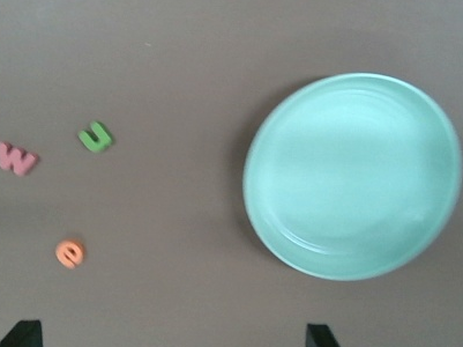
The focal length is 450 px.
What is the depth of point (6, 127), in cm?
41.8
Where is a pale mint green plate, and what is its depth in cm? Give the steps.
Location: (351, 177)
Endpoints: (244, 176), (461, 176)
Size in pixels = 461 - 244 = 217 px
Physical size ≈ 20.1 cm
Depth = focal length · physical size / size in pixels = 450 · 20.1 / 217 = 41.7 cm
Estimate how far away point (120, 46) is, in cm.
40.1
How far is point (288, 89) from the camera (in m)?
0.412
